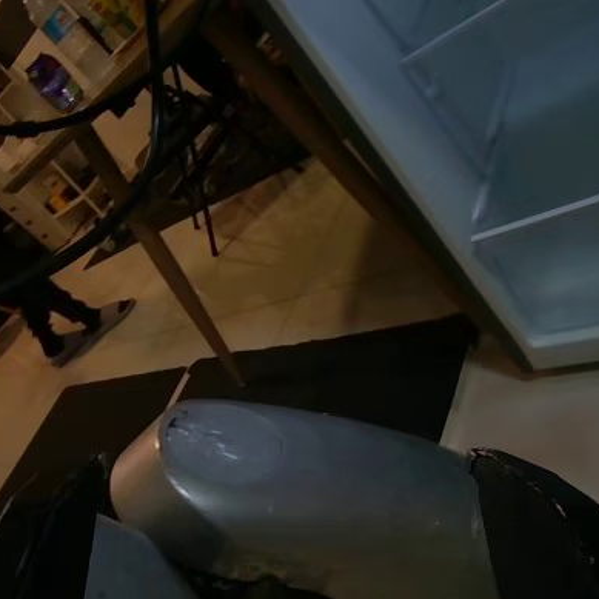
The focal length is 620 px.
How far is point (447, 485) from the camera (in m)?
0.294
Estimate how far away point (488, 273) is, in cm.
82.8
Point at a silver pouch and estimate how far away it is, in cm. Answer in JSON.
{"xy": [308, 507], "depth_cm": 26.3}
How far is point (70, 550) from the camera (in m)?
0.089
